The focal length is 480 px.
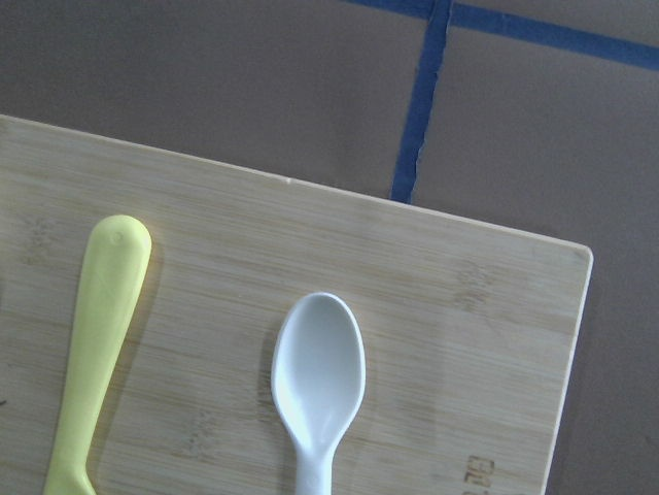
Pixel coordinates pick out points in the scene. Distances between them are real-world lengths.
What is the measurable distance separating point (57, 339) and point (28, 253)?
0.035m

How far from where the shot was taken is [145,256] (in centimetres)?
17.9

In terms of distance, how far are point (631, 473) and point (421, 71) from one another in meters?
0.180

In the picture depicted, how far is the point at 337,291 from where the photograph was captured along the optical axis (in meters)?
0.183

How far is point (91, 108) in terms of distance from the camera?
193 millimetres

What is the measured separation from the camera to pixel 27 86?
0.631ft

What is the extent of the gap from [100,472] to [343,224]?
0.131 meters

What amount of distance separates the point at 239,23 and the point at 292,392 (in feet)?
0.487

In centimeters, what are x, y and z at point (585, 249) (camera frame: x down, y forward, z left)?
(0.0, 18.4, -9.8)

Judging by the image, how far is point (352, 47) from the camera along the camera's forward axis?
19.6cm

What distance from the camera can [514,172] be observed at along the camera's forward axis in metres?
0.193

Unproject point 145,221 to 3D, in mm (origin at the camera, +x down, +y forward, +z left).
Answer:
(-11, 184, 71)

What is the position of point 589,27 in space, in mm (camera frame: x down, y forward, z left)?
(-92, 197, -107)

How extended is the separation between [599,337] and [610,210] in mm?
51

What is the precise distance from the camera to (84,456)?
0.177 m

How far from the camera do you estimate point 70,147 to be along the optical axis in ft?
0.609

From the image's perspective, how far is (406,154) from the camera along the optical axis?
7.65 inches

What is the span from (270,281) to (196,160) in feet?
0.180
